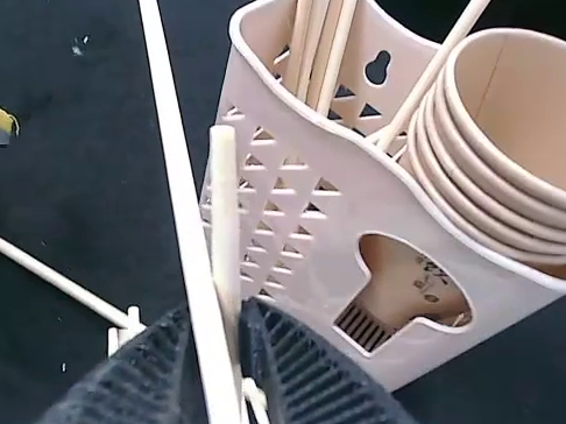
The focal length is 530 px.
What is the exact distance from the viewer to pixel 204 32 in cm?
39.6

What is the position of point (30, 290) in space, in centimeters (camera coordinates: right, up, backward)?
(-12.9, -4.0, -26.6)

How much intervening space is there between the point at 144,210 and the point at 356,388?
0.230 m

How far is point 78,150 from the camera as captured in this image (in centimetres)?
31.3

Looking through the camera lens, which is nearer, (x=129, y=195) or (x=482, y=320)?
(x=482, y=320)

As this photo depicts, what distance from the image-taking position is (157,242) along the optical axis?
295 millimetres

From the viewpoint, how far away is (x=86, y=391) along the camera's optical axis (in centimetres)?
9.3

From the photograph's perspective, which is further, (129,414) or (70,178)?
(70,178)

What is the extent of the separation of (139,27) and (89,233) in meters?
0.172

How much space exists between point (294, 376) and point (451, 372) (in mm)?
233

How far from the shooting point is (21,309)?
260 mm

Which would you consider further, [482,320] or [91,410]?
[482,320]

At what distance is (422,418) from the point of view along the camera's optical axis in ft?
0.940

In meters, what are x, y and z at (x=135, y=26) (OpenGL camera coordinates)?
(-0.106, 0.133, -0.381)

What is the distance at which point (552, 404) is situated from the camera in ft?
1.021

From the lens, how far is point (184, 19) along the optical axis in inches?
15.66

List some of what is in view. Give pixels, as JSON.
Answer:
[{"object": "basket", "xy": [296, 186]}]

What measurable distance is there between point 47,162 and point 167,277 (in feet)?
0.324
